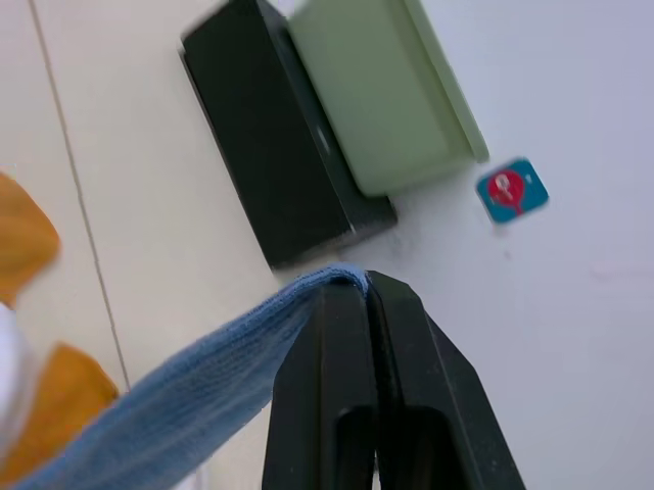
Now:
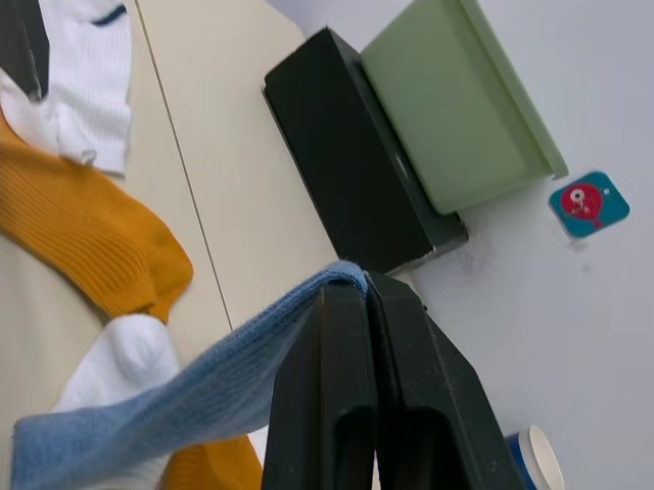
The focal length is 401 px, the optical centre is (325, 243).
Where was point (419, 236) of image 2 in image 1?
[338, 214]
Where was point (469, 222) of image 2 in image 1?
[399, 205]
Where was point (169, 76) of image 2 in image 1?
[52, 20]
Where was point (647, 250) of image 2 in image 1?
[562, 237]
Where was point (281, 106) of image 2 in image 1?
[199, 71]
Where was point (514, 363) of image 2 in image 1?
hidden
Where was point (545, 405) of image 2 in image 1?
hidden
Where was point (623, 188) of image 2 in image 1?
[544, 175]
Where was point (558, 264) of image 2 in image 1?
[481, 250]
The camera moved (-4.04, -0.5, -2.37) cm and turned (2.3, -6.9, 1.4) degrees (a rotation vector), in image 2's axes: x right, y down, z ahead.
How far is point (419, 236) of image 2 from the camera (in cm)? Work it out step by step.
Match in image 1: (338, 214)
Lens distortion: small
Corrected for the turn = (338, 214) rotated by (-2.3, 6.9, -1.4) degrees = (386, 229)
Shift in x = 386 - 419 = -33 px
Pixels from centre = 386 - 325 = 61 px
Depth = (focal length * move right - pixels from centre * move ahead) / shift = (401 * (-4.04) - 61 * (-2.37)) / (-33) = (-1620.04 - (-144.57)) / (-33) = -1475.47 / (-33) = 44.7 cm
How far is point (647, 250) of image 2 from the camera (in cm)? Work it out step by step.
Match in image 1: (562, 237)
Lens distortion: too large to triangulate
Depth by eye ~ 50.1 cm
